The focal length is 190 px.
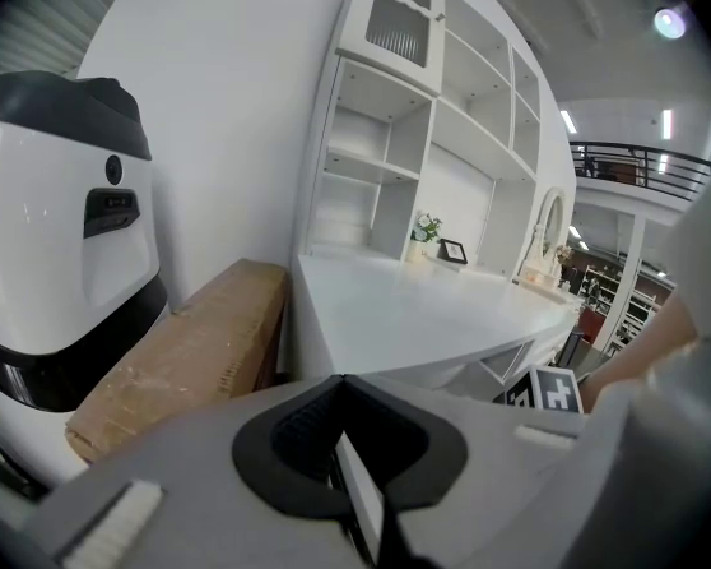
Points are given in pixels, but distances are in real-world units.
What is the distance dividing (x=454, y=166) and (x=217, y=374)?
107.3 centimetres

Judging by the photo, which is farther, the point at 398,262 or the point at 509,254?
the point at 509,254

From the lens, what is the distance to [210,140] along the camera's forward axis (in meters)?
0.433

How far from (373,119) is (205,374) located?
843 mm

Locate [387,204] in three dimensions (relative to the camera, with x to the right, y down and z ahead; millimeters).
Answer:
(111, -269, 618)

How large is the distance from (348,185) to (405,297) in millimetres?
516

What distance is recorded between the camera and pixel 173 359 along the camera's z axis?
0.166m

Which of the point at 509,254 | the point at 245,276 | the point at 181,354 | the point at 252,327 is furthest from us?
the point at 509,254

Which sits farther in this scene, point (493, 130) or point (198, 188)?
point (493, 130)

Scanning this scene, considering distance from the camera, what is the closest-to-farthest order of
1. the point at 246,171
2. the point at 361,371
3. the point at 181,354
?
the point at 361,371 < the point at 181,354 < the point at 246,171

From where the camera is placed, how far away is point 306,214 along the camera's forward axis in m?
0.417

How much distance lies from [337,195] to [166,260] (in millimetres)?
670

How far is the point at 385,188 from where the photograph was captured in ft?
2.083

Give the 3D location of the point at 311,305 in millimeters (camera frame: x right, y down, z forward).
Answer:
(-53, 25, 226)

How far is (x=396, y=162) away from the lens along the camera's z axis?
0.565 meters

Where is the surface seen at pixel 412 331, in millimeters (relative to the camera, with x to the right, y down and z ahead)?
(63, 51, 206)

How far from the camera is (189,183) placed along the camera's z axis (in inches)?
18.02

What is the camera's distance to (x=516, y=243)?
2.630ft

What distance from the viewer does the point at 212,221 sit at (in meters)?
0.532

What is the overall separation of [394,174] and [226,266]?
625mm

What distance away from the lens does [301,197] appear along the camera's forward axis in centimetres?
48.0

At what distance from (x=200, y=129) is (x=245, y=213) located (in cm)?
33.3

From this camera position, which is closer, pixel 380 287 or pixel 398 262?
pixel 380 287
